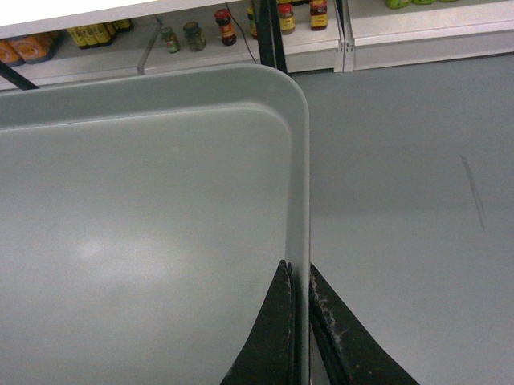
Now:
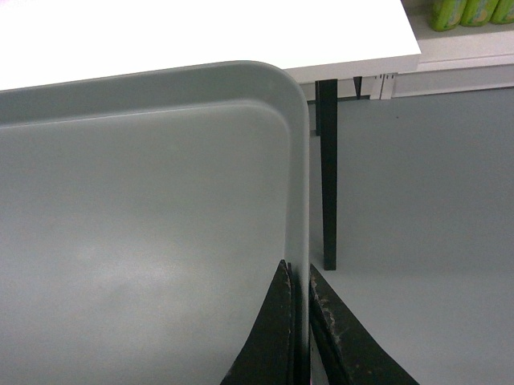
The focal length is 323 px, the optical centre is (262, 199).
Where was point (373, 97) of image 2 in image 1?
[336, 70]
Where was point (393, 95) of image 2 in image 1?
[354, 68]
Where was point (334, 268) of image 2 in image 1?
hidden
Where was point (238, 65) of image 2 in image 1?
moved
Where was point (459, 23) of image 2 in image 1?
[411, 1]
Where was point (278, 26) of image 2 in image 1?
out of view
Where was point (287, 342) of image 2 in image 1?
on the gripper
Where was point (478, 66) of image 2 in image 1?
[426, 38]
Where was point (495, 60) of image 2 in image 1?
[440, 32]
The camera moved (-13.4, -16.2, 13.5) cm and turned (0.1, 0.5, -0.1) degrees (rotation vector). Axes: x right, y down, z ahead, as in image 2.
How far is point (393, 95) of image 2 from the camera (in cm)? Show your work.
Match in image 1: (354, 68)
Lens distortion: small
Without the rotation = (354, 68) rotated by (-0.1, -0.5, 0.1) degrees = (351, 69)
Disparity in x = 351 − 393 = -42 px
Pixels from centre = 351 − 262 = 89 px
Depth = (focal length × move right − pixels from centre × move ahead) / disparity = (323 × (-13.4) − 89 × 13.5) / (-42) = (-4328.2 − 1201.5) / (-42) = -5529.7 / (-42) = 131.7 cm
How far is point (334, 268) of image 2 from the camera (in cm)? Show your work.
Match in image 1: hidden, so can't triangulate
Estimated depth ≈ 97.1 cm
